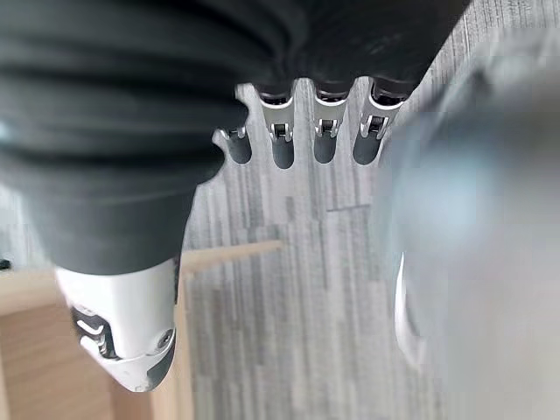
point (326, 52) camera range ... 7 centimetres
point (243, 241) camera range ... 79 centimetres
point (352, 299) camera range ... 65 centimetres
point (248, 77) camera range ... 6 centimetres
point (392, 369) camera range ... 61 centimetres
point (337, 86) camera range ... 13 centimetres
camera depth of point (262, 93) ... 11 centimetres
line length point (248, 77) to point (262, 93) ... 5 centimetres
